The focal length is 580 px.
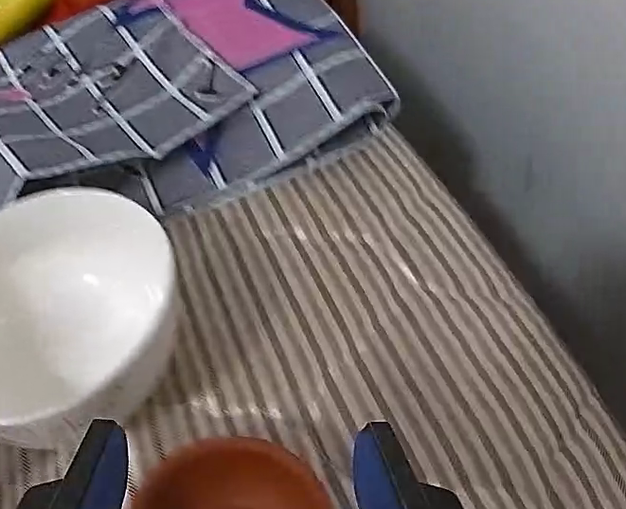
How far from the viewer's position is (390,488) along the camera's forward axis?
0.311 ft

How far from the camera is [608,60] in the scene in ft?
1.015

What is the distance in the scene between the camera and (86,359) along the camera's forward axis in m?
0.244

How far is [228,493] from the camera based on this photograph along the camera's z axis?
0.644ft

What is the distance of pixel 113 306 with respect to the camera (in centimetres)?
25.0

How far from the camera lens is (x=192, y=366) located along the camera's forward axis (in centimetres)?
25.8

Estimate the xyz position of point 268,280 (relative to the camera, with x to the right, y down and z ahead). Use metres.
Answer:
(-0.022, 0.013, 0.290)

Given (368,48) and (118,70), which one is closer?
(118,70)

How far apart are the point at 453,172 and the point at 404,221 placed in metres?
0.258

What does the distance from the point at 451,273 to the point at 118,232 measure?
0.161 meters

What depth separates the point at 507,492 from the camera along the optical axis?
0.212 meters

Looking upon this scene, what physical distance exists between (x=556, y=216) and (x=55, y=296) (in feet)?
1.155

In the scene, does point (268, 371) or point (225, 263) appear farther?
point (225, 263)

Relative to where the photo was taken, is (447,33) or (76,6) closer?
(76,6)

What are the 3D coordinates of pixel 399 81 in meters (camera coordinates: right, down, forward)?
(0.091, -0.177, 0.581)

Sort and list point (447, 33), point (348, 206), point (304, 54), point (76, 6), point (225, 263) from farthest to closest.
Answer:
1. point (447, 33)
2. point (76, 6)
3. point (304, 54)
4. point (348, 206)
5. point (225, 263)

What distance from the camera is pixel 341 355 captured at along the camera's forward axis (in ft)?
0.851

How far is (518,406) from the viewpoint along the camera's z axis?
0.236 m

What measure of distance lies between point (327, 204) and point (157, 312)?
14.4cm

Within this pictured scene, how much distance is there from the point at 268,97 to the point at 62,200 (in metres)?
0.145

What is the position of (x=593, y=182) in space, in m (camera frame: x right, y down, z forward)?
(0.193, -0.050, 0.366)

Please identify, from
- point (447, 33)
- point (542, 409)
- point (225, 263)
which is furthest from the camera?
point (447, 33)

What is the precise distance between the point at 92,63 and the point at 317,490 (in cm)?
30.0
